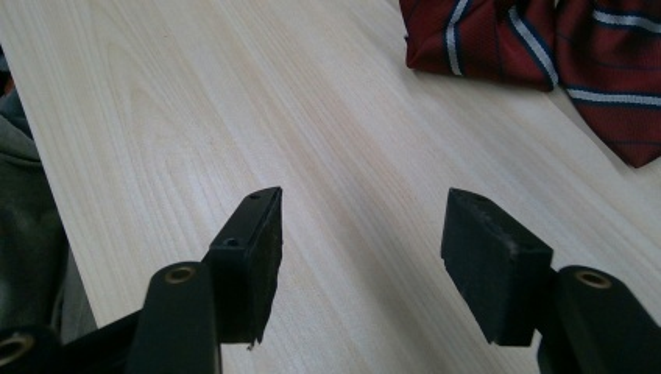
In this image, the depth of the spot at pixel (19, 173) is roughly 0.26 m.
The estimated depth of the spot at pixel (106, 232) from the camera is 0.18 m.
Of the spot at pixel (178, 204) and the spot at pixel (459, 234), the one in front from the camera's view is the spot at pixel (459, 234).
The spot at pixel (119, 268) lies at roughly 0.17 m from the camera.
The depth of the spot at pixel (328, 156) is 0.17 m.
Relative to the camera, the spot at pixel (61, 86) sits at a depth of 0.21 m.
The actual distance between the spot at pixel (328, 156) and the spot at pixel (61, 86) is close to 0.18 m.
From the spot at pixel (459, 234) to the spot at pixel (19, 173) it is 0.32 m.
